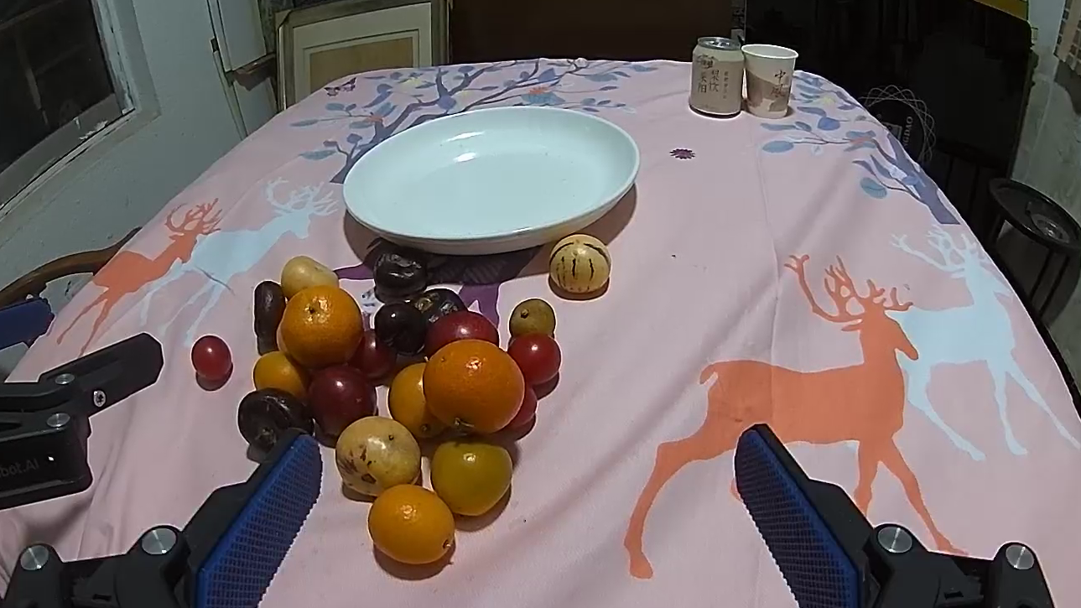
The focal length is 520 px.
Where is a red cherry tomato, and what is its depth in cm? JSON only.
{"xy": [534, 352], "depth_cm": 27.3}
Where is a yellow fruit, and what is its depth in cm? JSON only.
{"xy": [469, 474], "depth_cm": 21.3}
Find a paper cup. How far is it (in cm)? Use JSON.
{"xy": [767, 64], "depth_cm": 52.9}
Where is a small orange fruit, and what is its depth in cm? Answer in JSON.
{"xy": [408, 519], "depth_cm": 19.3}
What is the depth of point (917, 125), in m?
1.150
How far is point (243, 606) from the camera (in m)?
0.066
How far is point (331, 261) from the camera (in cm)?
39.5
